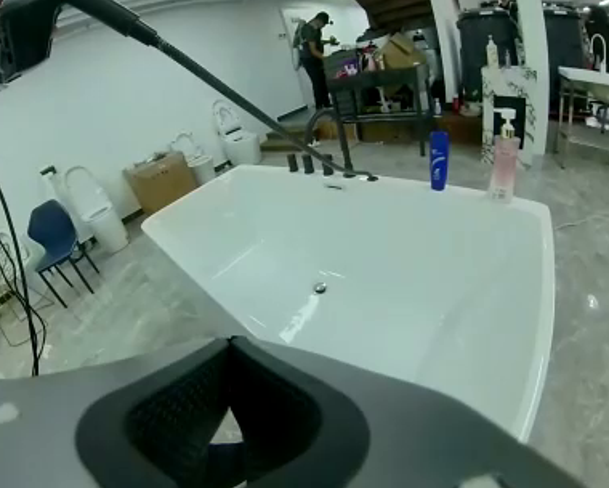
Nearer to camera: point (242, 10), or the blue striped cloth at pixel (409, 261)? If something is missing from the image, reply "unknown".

unknown

